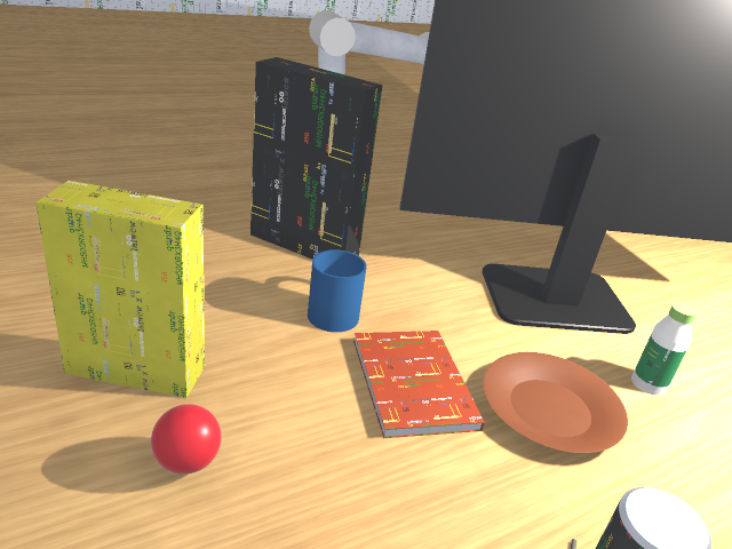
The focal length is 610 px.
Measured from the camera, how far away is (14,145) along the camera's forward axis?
125.4cm

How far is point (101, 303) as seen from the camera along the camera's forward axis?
0.658 m

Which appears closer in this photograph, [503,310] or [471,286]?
[503,310]

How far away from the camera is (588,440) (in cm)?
72.0

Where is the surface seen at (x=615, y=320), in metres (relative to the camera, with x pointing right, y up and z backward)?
(0.389, -0.072, -0.955)

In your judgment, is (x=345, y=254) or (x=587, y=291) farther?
(x=587, y=291)

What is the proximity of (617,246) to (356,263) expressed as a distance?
2.008 ft

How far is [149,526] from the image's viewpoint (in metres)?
0.567

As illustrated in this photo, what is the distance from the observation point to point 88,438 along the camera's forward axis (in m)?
0.645

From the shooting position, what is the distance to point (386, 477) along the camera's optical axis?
2.134 ft

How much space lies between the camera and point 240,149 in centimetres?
139.5

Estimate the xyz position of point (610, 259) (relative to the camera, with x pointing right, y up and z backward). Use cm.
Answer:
(46.0, 2.9, -115.7)

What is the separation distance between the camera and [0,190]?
42.69 inches

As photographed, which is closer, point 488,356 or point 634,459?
point 634,459

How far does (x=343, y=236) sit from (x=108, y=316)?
1.317ft

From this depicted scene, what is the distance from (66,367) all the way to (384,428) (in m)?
0.375

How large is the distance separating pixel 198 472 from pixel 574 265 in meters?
0.620
